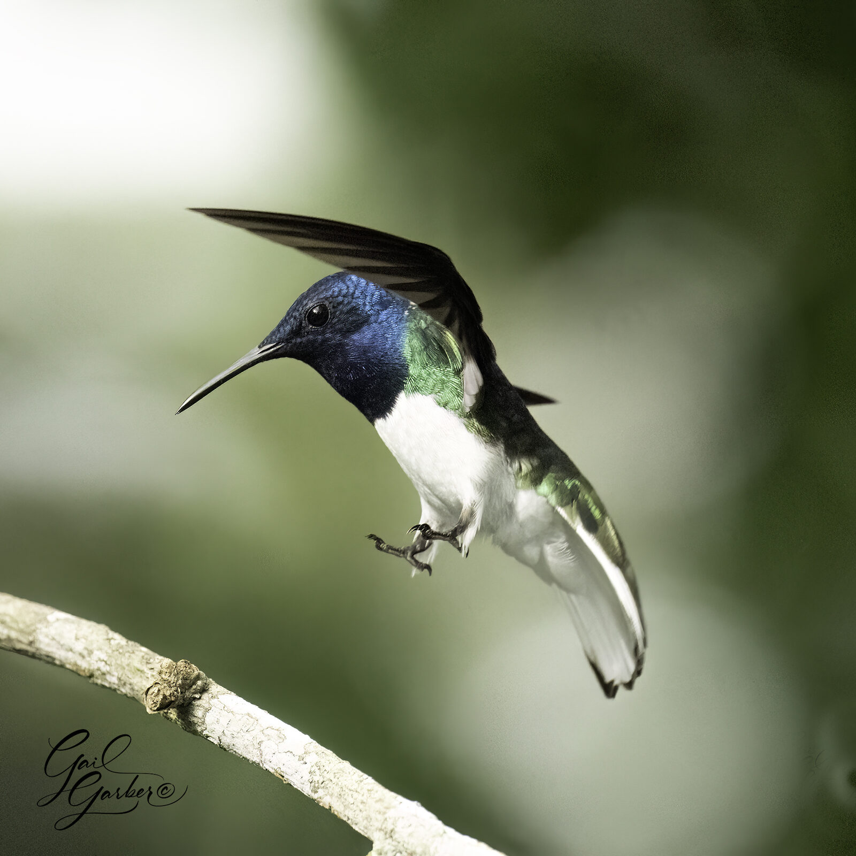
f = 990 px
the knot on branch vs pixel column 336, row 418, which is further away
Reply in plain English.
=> That would be pixel column 336, row 418.
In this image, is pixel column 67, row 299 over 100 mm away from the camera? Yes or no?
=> yes
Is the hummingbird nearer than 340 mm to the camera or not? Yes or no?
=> yes
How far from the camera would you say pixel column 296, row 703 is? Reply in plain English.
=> I'd say 199 mm.
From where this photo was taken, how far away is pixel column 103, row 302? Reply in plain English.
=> Maybe 198 mm.
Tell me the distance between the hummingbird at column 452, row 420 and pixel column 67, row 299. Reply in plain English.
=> Best guess: 81 mm.
